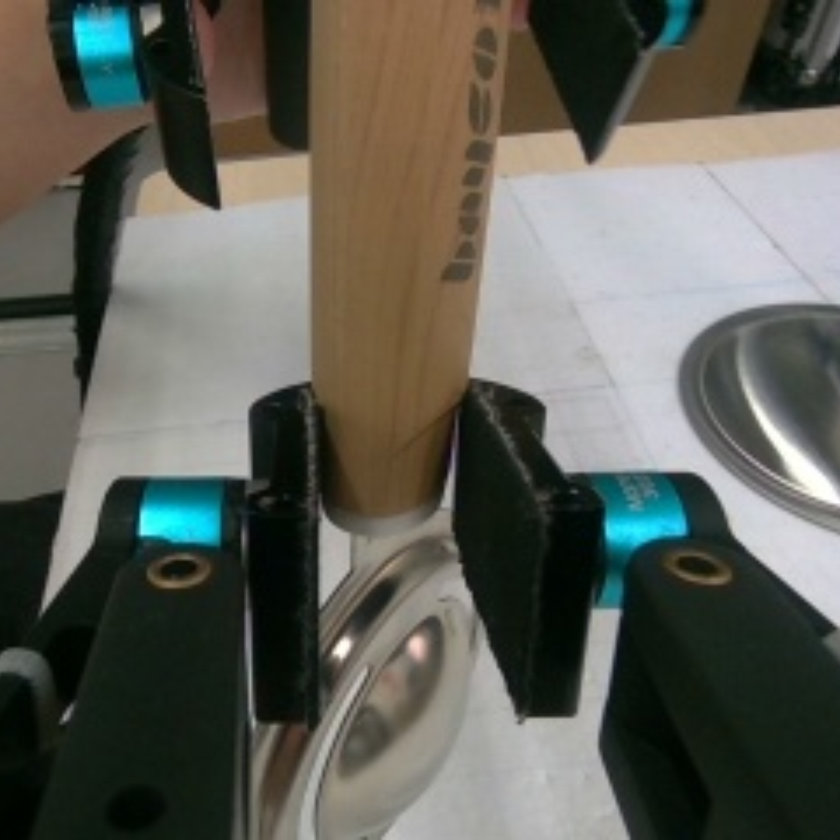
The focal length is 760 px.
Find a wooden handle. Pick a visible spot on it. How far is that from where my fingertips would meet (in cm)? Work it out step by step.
Where the fingertips would meet: pixel (370, 463), depth ≈ 11.2 cm
Wooden handle: pixel (407, 54), depth ≈ 8.1 cm
Forward = object depth − fingertip depth = 8.1 − 11.2 = -3.1 cm
Right of the fingertips ≈ 0.2 cm
Down from the fingertips ≈ -4.5 cm
Total distance = √(forward² + right² + down²) = √((-3.1)² + 0.2² + (-4.5)²) = 5.5 cm
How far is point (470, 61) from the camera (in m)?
0.083
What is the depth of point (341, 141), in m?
0.085
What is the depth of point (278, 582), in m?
0.078
